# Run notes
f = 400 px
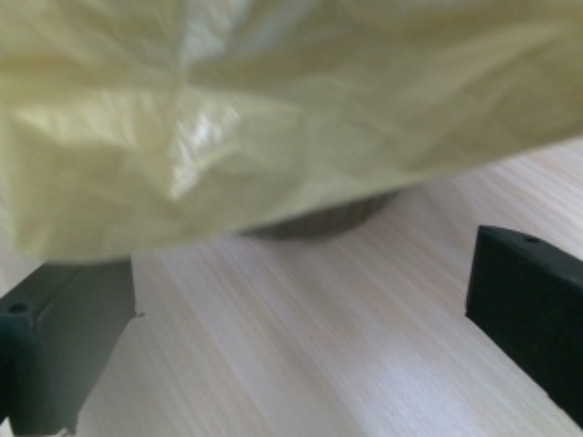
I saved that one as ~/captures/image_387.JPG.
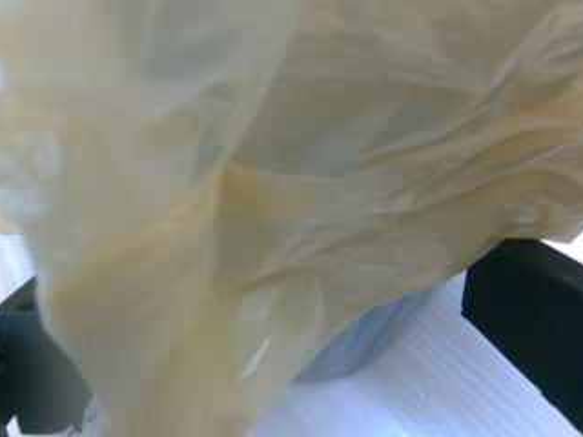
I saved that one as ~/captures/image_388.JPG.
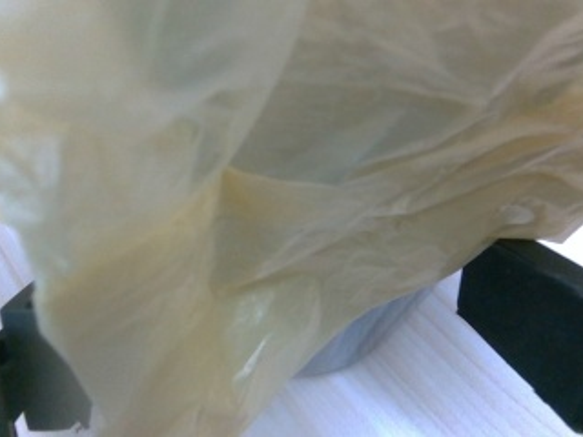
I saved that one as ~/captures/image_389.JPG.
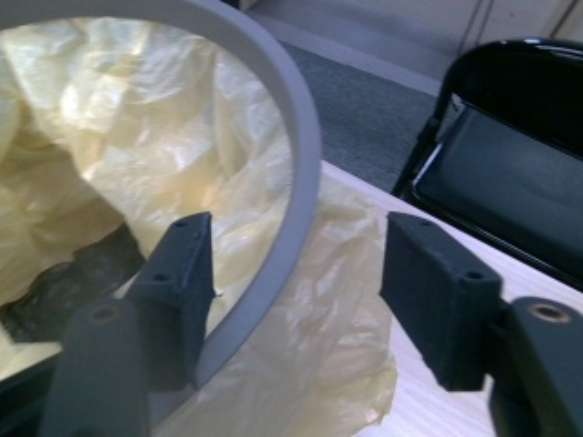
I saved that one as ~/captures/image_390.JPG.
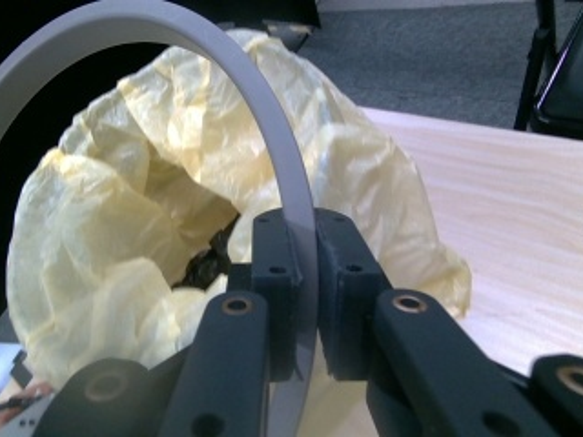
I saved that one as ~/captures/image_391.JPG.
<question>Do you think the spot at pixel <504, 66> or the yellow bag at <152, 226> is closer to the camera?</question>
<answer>yellow bag at <152, 226></answer>
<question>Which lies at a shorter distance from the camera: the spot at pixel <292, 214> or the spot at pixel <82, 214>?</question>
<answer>spot at pixel <292, 214></answer>
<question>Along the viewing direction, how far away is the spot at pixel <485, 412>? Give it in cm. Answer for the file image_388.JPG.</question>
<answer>19.3</answer>
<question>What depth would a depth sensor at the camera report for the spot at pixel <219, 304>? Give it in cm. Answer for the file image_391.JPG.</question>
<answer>7.0</answer>
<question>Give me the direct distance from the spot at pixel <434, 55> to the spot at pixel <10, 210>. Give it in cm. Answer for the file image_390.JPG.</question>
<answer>175.4</answer>
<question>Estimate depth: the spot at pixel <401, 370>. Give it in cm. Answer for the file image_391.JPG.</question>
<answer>6.2</answer>
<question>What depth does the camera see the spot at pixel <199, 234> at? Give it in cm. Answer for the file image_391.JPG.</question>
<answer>34.7</answer>
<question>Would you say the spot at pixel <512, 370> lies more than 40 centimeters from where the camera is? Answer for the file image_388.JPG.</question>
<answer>No</answer>
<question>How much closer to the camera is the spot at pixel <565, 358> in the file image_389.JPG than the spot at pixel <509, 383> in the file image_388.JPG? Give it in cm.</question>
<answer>12.7</answer>
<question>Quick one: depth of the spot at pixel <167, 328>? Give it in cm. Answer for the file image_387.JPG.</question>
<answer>18.9</answer>
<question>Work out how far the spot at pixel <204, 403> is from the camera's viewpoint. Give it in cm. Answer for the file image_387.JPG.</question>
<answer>17.2</answer>
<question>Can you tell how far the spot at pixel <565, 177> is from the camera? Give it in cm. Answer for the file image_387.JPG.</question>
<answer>23.8</answer>
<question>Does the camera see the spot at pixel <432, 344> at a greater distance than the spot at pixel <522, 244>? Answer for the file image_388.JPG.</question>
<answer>Yes</answer>
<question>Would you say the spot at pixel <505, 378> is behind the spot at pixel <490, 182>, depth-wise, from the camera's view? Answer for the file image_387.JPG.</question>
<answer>No</answer>
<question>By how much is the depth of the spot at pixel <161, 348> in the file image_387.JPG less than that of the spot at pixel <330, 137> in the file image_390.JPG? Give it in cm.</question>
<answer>121.7</answer>
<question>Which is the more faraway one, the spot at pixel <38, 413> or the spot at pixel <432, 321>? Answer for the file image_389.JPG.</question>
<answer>spot at pixel <432, 321></answer>
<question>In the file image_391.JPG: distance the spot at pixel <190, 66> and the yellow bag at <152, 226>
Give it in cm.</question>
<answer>11.9</answer>
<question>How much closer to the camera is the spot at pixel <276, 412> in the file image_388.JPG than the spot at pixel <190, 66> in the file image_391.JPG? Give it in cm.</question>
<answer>6.9</answer>
